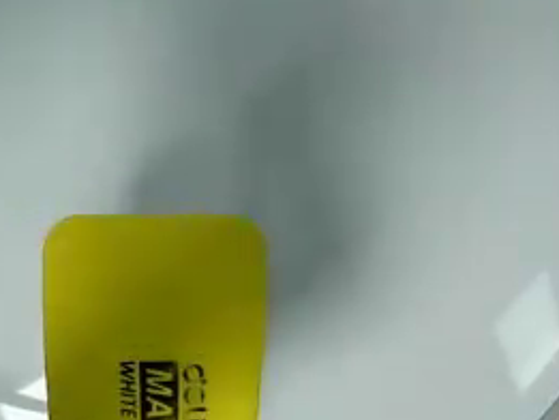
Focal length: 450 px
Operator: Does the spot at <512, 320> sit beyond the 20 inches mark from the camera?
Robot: no
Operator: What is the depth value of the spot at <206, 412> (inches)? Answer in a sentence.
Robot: The camera sees the spot at <206, 412> at a depth of 3.4 inches.
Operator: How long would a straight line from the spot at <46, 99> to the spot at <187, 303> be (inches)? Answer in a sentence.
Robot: In the real scene, the spot at <46, 99> and the spot at <187, 303> are separated by 4.9 inches, point to point.
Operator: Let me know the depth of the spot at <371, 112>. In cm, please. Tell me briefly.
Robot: The spot at <371, 112> is at a depth of 20.1 centimetres.
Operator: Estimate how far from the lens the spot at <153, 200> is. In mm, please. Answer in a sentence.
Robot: Measured from the camera, the spot at <153, 200> is 171 millimetres away.
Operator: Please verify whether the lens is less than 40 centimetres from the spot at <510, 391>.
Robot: yes
